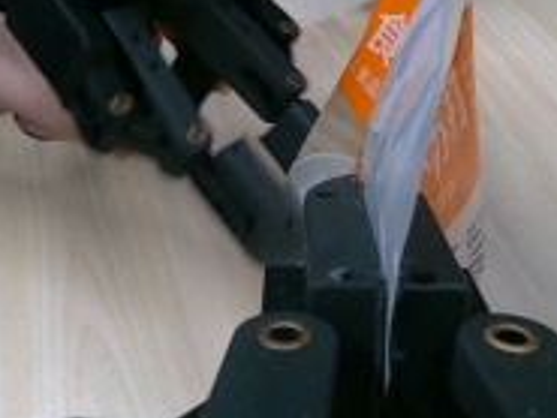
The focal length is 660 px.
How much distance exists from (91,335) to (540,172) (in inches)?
7.58

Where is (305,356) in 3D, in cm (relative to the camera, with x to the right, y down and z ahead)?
(0.3, 1.5, 6.8)

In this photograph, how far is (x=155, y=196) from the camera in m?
0.295

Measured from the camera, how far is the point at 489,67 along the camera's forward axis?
1.028 ft

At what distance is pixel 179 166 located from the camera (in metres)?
0.195

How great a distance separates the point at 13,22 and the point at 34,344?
12.8cm

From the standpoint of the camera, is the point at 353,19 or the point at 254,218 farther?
the point at 353,19

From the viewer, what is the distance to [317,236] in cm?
8.9

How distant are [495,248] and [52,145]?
215mm

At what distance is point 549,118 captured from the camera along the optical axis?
0.941 feet

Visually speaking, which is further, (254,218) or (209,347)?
(209,347)

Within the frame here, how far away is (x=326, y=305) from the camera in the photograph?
0.077 m

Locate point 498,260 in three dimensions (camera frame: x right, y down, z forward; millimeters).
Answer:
(84, 19, 248)

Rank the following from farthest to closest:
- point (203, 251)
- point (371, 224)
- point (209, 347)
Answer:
point (203, 251), point (209, 347), point (371, 224)

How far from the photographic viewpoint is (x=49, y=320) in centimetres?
26.3

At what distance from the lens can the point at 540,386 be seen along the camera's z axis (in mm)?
62

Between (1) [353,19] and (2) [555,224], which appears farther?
(1) [353,19]

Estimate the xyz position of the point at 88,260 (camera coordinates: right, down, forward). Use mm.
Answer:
(-80, 21, 279)

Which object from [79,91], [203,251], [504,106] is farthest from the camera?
[504,106]

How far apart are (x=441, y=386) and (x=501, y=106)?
244mm

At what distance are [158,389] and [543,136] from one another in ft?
0.625

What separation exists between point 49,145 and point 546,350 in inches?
11.78

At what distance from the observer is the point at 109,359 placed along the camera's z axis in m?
0.248
